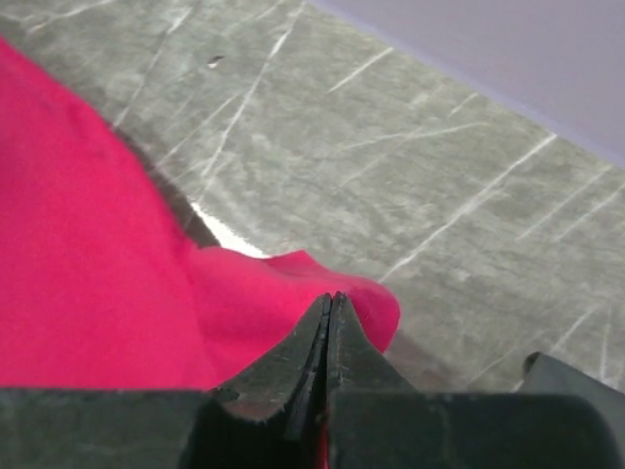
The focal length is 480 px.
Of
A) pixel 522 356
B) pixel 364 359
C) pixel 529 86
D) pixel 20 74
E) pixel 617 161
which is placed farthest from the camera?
pixel 20 74

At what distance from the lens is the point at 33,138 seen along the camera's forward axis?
43.1cm

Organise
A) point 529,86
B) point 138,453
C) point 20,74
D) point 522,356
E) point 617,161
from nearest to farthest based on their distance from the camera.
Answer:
point 138,453, point 522,356, point 617,161, point 529,86, point 20,74

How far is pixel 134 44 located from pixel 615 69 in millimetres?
409

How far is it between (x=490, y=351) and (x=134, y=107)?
0.35m

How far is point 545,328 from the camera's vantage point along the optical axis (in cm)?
31.9

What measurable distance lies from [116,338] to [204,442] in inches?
14.68

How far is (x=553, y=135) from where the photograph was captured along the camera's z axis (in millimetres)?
355

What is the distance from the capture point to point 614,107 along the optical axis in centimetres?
35.1

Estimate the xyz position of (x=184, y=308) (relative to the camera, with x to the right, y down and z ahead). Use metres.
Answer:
(-0.094, 0.055, 0.364)

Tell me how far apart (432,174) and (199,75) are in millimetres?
221

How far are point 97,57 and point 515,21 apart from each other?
36.7 centimetres

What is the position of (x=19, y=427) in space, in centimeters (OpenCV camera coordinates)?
(-2.0, 1.3, 3.4)

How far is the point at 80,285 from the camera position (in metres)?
0.39

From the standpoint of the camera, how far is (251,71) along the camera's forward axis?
0.42 metres

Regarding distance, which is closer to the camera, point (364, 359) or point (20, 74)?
point (364, 359)

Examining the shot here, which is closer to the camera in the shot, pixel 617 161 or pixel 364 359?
pixel 364 359

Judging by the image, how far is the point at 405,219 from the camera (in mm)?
359

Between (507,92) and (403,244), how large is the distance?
14.8 centimetres

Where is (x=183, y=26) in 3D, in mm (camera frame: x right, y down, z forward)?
(-115, -187, 448)

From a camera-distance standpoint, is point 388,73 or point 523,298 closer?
point 523,298

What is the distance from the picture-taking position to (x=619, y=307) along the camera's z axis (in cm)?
31.3

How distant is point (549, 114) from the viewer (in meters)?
0.36
